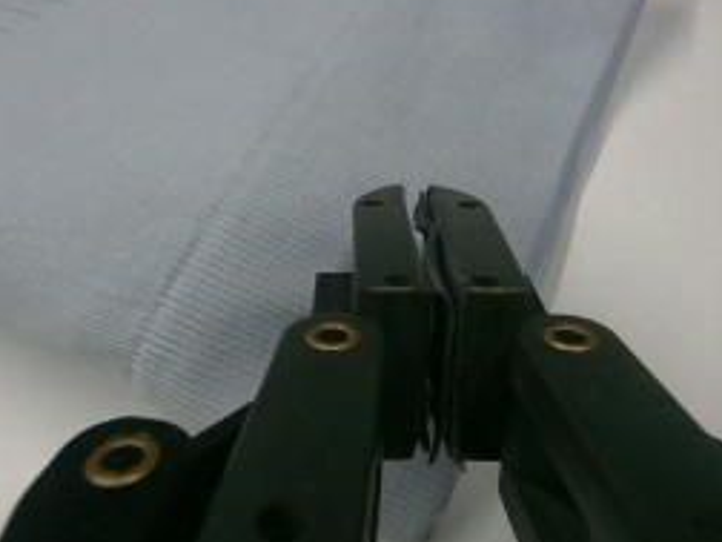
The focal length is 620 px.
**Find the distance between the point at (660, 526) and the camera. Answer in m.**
Roughly 0.051 m.

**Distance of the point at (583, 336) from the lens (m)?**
The depth is 0.077 m.

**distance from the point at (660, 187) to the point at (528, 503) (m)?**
About 0.087 m apart.

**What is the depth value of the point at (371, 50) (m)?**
Estimated at 0.134 m.

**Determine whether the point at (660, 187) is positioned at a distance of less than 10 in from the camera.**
yes

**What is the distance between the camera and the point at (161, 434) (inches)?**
Roughly 2.5 in.

